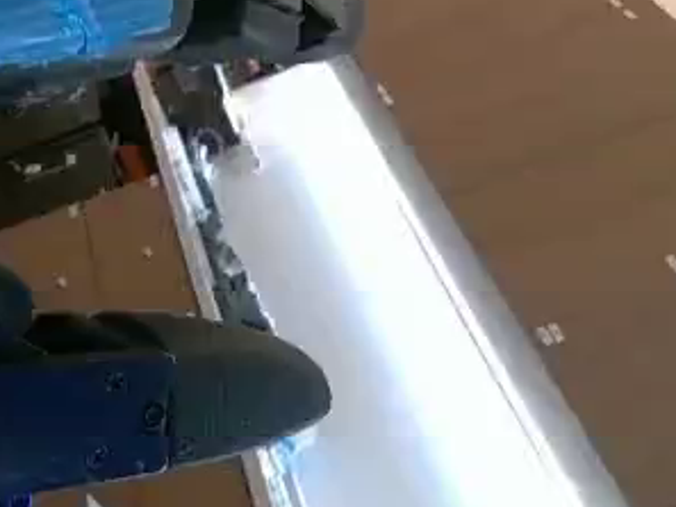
> Estimate the distance from the camera to the spot at (665, 399). Give it in m.
2.05 m
> please estimate depth for the spot at (570, 280)
Give it in m.
2.29 m
> The spot at (246, 203) is how far from the camera (m)?
3.03 m
> Estimate depth: the spot at (604, 319). Give it in m.
2.20 m
> Distance from the spot at (604, 319) to the spot at (308, 278) (m)?
0.90 m
> Quick one: the spot at (308, 278) or the spot at (522, 328), which is farther out from the camera?
The spot at (308, 278)
